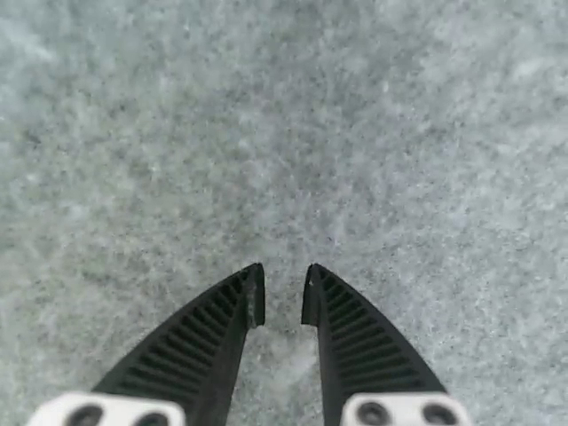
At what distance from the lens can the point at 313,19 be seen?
121mm

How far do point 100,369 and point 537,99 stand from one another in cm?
16.2

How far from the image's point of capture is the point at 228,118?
0.401ft

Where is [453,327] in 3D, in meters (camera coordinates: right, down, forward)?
(0.058, 0.040, 0.136)

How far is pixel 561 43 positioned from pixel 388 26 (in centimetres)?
5.5

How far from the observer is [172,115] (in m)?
0.122

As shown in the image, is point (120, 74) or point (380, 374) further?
point (120, 74)

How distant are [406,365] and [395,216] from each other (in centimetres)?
5.4

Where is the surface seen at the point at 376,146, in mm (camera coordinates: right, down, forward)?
(30, -19, 126)

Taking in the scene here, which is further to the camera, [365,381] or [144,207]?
[144,207]

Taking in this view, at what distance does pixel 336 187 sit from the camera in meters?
0.127

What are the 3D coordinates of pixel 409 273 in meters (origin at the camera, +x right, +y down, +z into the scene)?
(0.042, 0.021, 0.132)

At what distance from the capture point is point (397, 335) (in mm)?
94

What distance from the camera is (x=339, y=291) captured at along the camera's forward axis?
111mm

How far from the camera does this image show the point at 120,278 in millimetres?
126

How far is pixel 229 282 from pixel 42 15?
9.4 centimetres

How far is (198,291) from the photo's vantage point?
12.8 cm

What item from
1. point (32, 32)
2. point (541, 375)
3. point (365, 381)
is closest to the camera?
point (365, 381)

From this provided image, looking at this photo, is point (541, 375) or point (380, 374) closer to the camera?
point (380, 374)

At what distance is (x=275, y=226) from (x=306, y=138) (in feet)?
0.096

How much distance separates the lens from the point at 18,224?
0.124m

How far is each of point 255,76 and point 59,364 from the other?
109 mm

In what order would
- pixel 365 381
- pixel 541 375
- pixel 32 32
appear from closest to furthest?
1. pixel 365 381
2. pixel 32 32
3. pixel 541 375
